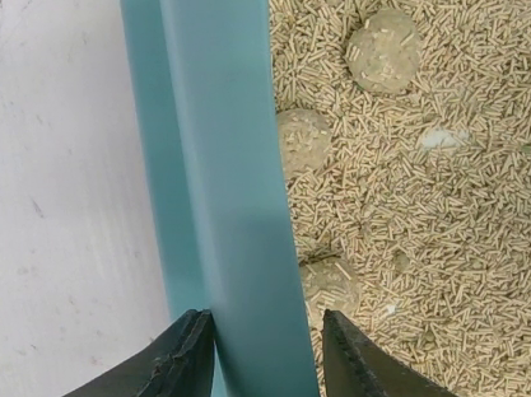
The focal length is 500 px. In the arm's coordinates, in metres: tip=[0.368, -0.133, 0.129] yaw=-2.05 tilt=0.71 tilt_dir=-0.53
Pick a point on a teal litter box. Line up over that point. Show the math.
Teal litter box: pixel (195, 5)
Where the gripper would land: (268, 319)
Offset right in the image ≈ -0.015 m
Offset up in the image ≈ 0.074 m
Image right, in the arm's axes = (cos(yaw), sin(yaw)) = (cos(-2.05), sin(-2.05)) = (-0.461, -0.887)
Image up, in the arm's axes = (-sin(yaw), cos(yaw)) = (0.887, -0.461)
Move = offset right × image right + offset up × image up = -0.015 × (-0.461, -0.887) + 0.074 × (0.887, -0.461) = (0.073, -0.021) m
Goal = tip + move = (0.368, -0.133) + (0.073, -0.021) = (0.441, -0.154) m
Length of the move = √(0.073² + (-0.021)²) = 0.076 m
Lined up before the move (within 0.02 m)? 0.076 ≥ 0.02, so no
